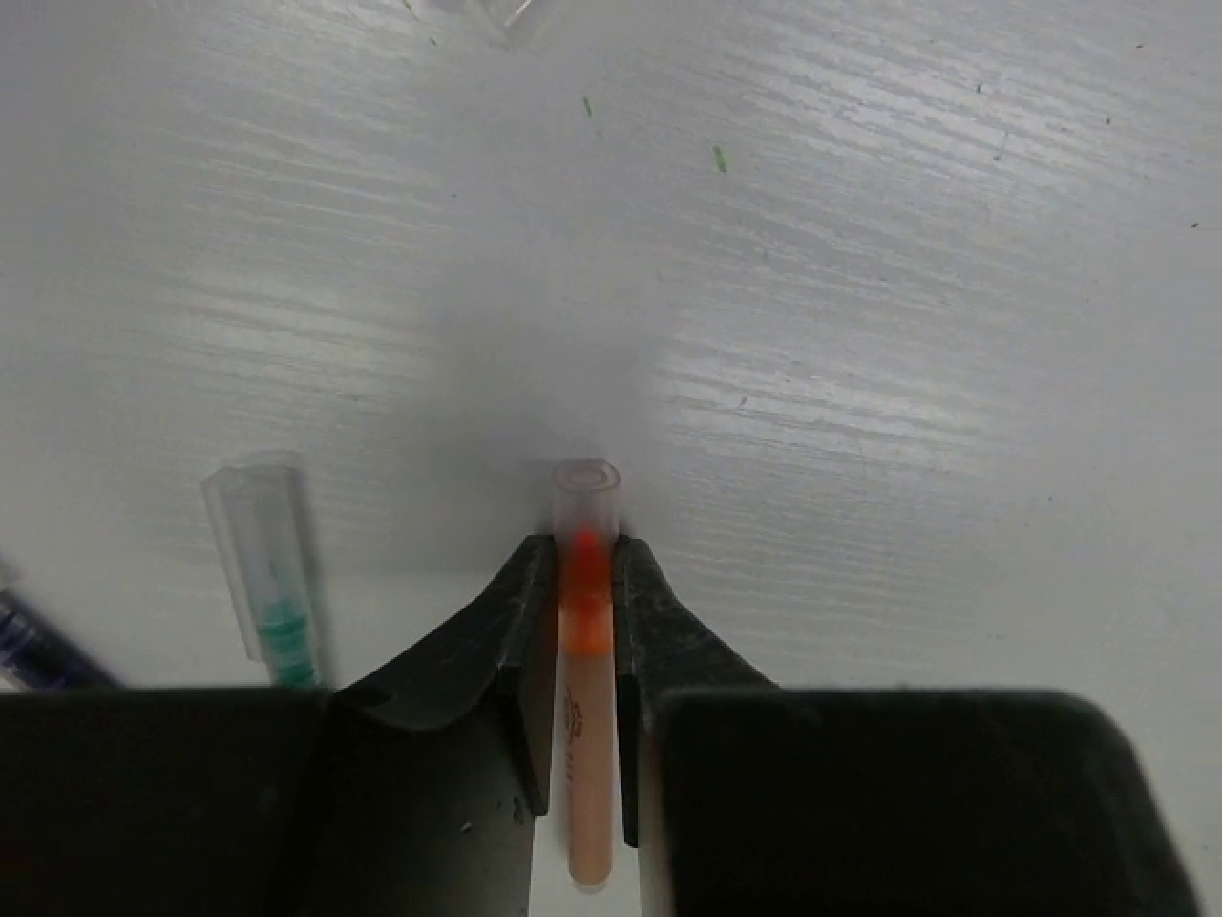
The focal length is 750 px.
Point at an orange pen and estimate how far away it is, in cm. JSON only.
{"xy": [583, 746], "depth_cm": 4.3}
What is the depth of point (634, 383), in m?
0.134
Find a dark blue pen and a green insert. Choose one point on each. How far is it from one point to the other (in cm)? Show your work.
Dark blue pen: at (29, 646), depth ≈ 14.5 cm
Green insert: at (287, 639), depth ≈ 15.1 cm
Gap across the image ≈ 4.8 cm
Depth gap = 15.1 - 14.5 = 0.6 cm
Total distance = sqrt(gap across the image^2 + depth gap^2) = sqrt(4.8^2 + 0.6^2) = 4.8 cm
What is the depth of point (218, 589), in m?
0.147
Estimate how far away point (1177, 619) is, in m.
0.173
